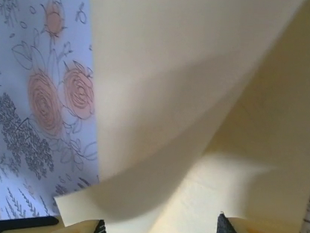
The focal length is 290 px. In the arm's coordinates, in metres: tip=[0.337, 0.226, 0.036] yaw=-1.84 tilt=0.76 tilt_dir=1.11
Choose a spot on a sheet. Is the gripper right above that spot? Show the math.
Sheet: pixel (217, 90)
Going straight down, the gripper lands at: (205, 200)
Error right in the image ≈ 0.003 m
Error up in the image ≈ 0.043 m
Image right, in the arm's axes = (cos(yaw), sin(yaw)) = (cos(-1.84), sin(-1.84)) = (-0.266, -0.964)
Image up, in the arm's axes = (-sin(yaw), cos(yaw)) = (0.964, -0.266)
Move = error right · image right + error up · image up = 0.003 · (-0.266, -0.964) + 0.043 · (0.964, -0.266) = (0.041, -0.014) m
Target = tip + move = (0.337, 0.226) + (0.041, -0.014) = (0.378, 0.212) m
Length of the move = √(0.041² + (-0.014)²) = 0.043 m
Lined up (within 0.02 m)? 0.043 ≥ 0.02, so no
